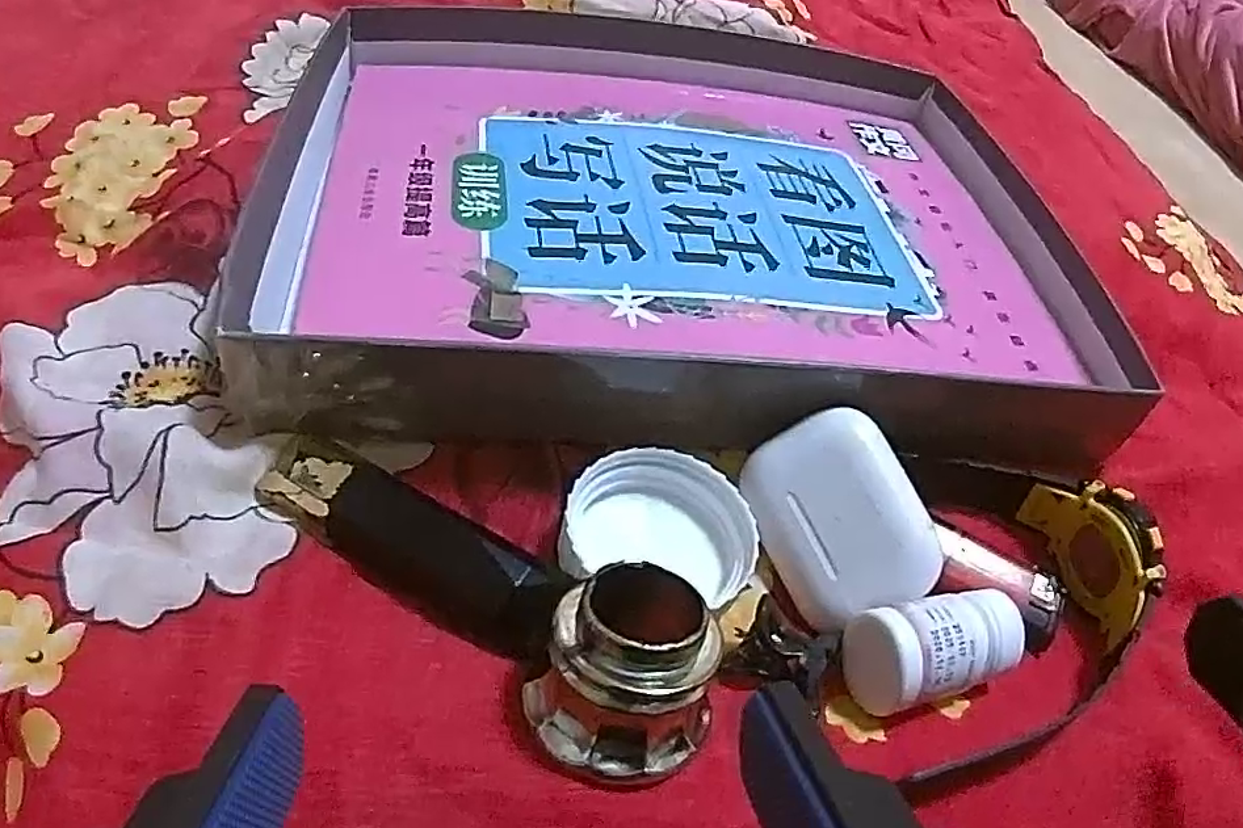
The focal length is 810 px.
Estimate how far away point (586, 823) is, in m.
0.163
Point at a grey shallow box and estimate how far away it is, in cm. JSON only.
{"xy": [666, 391], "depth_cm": 20.8}
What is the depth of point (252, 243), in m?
0.221
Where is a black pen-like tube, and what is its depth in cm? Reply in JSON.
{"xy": [415, 533], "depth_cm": 19.2}
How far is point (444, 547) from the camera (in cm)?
19.0
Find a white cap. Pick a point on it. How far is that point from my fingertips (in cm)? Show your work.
Where the fingertips would meet: at (525, 696), depth: about 13.1 cm
White cap: at (660, 524), depth: about 20.9 cm
Forward = object depth - fingertip depth = 20.9 - 13.1 = 7.8 cm
Right of the fingertips: about 3.5 cm
Down from the fingertips: about -2.5 cm
Distance = sqrt(forward^2 + right^2 + down^2) = sqrt(7.8^2 + 3.5^2 + (-2.5)^2) = 8.9 cm
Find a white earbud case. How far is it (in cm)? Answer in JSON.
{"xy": [844, 524], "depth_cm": 20.0}
